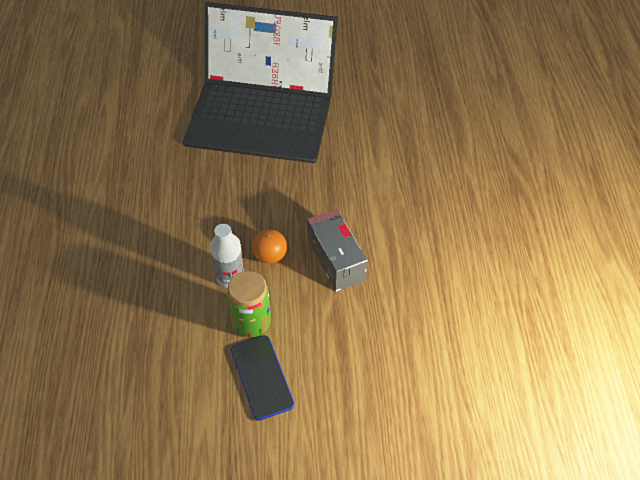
(1) Compute the norm of the vector from the box seen at (x=336, y=250) to the bottle seen at (x=226, y=254). Measure in metres.
Solution: ~0.21 metres
(2) What is the direct line distance between the spot at pixel (x=304, y=137) and the jar seen at (x=249, y=303), in metres?
Solution: ~0.52 metres
(3) Please report the distance between the lens and the jar seen at (x=249, y=303). Measure in metres.
Solution: ~1.35 metres
(4) How far into the scene is the box seen at (x=336, y=250), counting from the camera, in metres?
Solution: ~1.47 metres
(5) In terms of distance from the camera, does the bottle seen at (x=226, y=254) exceed the laptop seen at (x=264, y=82)?
Solution: no
(6) How far does the camera sit from the spot at pixel (x=435, y=90), in metres?
Solution: ~1.83 metres
